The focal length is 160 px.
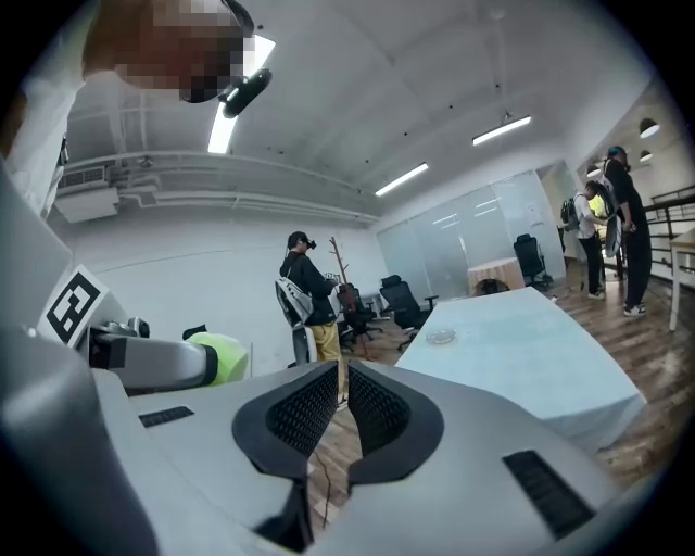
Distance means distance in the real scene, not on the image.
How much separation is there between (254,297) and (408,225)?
385.6 cm

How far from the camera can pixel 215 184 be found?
1.986 meters

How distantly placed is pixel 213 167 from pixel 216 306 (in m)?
1.972

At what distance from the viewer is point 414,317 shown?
210.5cm

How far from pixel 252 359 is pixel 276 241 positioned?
6.424ft

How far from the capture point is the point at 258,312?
2268mm

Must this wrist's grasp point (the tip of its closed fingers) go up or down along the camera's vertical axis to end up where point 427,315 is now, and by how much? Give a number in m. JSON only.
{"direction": "down", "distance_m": 0.442}

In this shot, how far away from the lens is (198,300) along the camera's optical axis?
5.637ft

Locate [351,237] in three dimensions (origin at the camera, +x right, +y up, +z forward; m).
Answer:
(0.151, 1.037, 4.102)

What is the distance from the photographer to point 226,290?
2017 millimetres

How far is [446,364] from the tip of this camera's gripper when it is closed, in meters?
0.636

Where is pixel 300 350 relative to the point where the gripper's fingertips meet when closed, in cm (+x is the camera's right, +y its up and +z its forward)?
(-41.9, -63.2, 133.8)

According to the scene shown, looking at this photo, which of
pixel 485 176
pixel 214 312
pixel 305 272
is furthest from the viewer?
pixel 485 176

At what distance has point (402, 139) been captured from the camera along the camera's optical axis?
2.687m

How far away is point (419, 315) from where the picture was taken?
83.69 inches

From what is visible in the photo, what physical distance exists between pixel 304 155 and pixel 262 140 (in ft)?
2.744

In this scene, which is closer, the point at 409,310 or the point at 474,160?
the point at 409,310

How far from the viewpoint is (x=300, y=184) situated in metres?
3.116

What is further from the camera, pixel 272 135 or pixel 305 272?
pixel 272 135

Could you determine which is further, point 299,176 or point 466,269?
point 466,269

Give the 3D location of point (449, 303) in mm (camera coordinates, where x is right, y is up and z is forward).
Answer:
(860, -213, 1218)

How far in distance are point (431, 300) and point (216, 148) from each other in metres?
3.080

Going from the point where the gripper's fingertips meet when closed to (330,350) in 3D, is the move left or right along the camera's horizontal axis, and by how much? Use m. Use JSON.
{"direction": "left", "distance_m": 0.127}

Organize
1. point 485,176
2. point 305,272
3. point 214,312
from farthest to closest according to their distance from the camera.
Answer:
point 485,176, point 214,312, point 305,272

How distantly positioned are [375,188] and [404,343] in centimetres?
392.7

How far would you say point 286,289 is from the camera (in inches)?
53.02

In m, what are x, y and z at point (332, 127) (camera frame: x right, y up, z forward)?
(-0.204, 2.450, 2.112)
